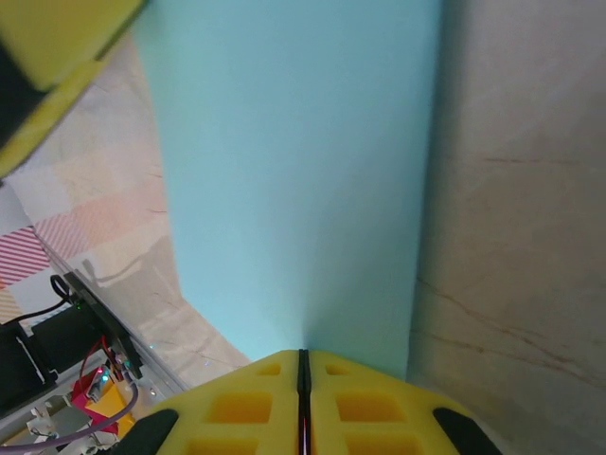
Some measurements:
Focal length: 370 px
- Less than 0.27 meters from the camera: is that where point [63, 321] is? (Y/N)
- N
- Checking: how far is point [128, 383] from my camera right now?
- 0.471 meters
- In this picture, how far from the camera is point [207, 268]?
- 0.145 meters
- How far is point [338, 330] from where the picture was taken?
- 0.098 meters
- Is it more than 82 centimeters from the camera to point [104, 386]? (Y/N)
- N
